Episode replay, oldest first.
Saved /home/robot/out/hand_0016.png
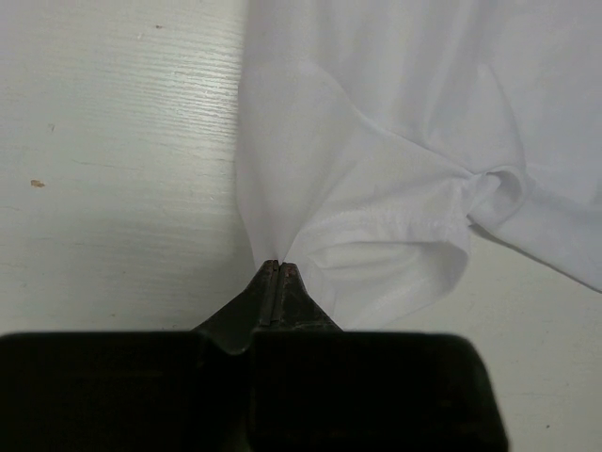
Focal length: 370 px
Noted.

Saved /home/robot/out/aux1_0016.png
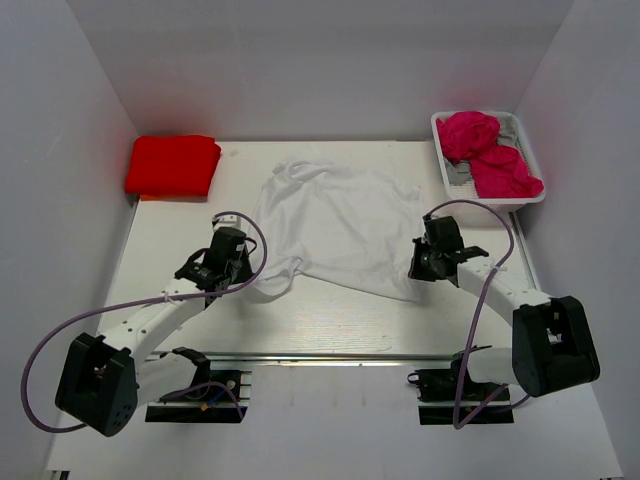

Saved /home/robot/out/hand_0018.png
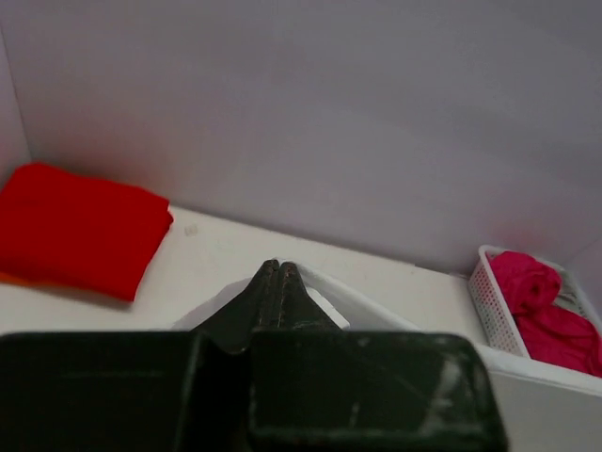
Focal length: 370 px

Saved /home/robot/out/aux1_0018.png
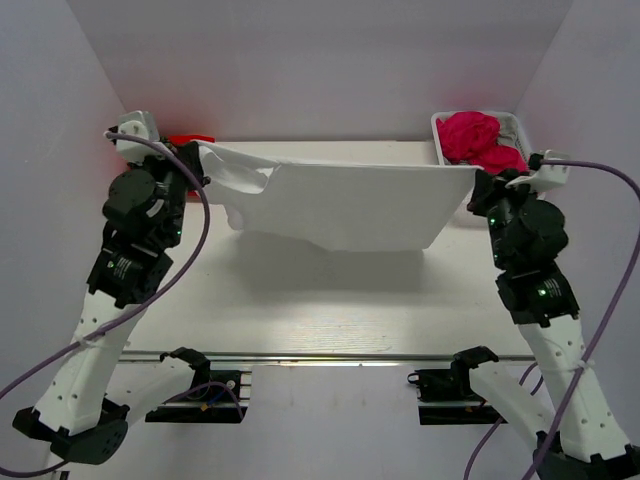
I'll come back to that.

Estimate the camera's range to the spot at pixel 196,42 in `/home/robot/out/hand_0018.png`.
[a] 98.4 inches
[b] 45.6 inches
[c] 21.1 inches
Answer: [c]
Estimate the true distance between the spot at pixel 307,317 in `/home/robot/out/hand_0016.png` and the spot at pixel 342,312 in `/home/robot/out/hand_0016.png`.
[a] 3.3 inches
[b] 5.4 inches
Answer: [b]
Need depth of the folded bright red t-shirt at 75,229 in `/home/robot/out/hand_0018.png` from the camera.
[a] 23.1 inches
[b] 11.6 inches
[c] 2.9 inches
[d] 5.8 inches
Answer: [a]
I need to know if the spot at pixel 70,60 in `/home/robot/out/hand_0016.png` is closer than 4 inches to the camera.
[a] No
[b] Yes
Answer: [a]
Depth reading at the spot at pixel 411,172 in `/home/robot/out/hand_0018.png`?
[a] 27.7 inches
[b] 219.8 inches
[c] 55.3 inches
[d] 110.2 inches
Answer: [a]
